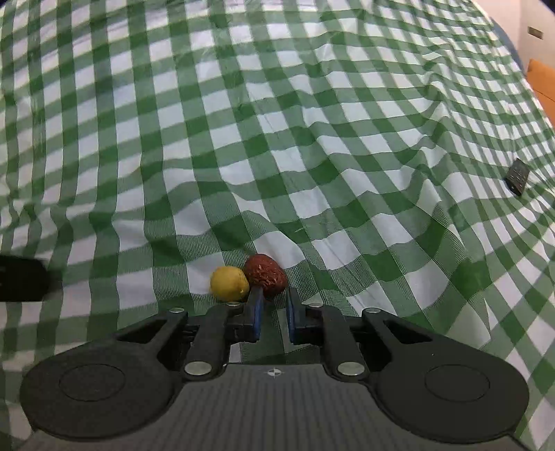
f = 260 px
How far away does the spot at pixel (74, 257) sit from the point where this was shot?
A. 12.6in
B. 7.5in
B

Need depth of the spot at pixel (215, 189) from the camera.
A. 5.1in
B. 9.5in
B

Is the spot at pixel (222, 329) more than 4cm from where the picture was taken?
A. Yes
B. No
A

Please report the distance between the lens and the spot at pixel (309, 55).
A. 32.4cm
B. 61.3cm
A

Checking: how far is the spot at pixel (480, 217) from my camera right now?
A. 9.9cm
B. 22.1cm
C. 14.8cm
B

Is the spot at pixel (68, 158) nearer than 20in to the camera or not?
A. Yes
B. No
A

